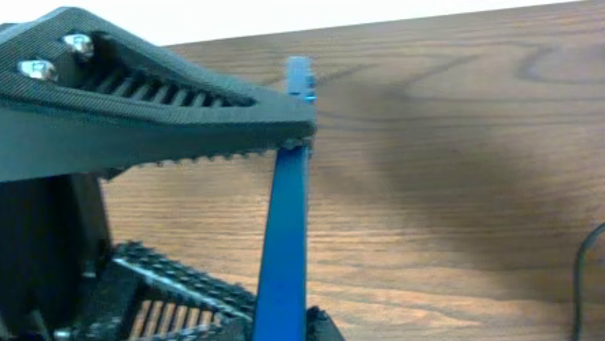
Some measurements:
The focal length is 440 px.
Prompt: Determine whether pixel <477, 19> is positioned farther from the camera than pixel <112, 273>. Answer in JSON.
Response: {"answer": true}

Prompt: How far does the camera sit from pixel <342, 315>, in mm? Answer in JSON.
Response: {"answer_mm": 399}

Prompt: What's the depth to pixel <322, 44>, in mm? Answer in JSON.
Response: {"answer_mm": 548}

